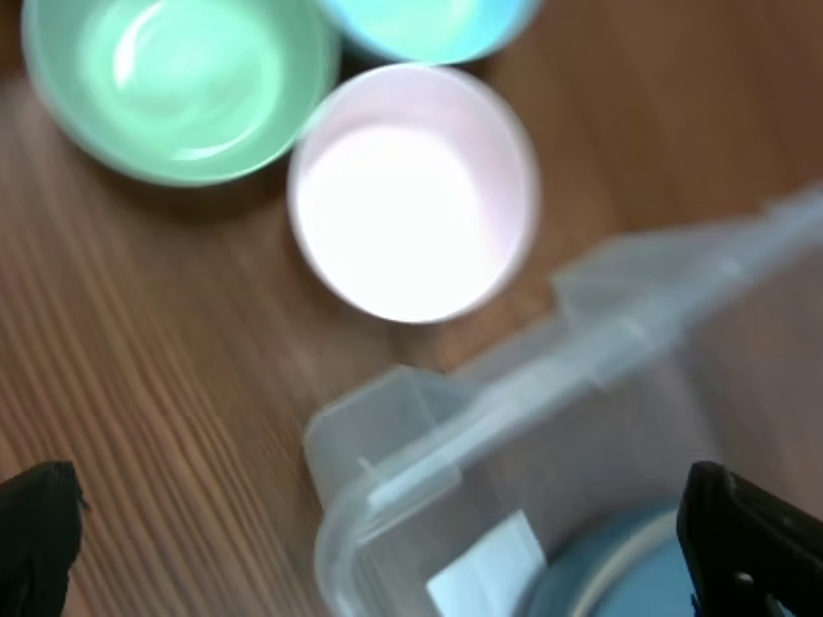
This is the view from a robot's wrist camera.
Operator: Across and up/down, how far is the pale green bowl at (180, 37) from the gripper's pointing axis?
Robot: Left 100 millimetres; up 41 millimetres.
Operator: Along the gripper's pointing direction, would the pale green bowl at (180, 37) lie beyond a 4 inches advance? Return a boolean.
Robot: True
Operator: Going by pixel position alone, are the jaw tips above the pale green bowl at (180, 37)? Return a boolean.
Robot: False.
